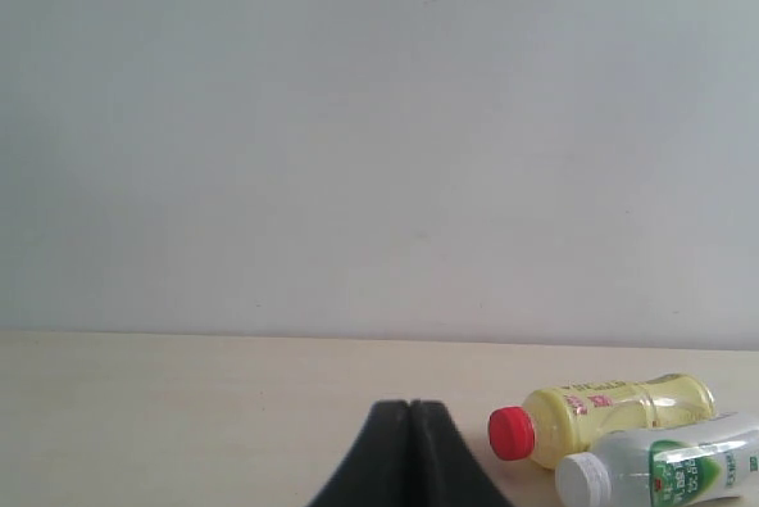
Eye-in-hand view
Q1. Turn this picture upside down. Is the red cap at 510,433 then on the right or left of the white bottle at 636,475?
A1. right

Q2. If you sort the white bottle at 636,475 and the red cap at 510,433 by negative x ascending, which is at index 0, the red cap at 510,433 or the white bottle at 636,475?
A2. the white bottle

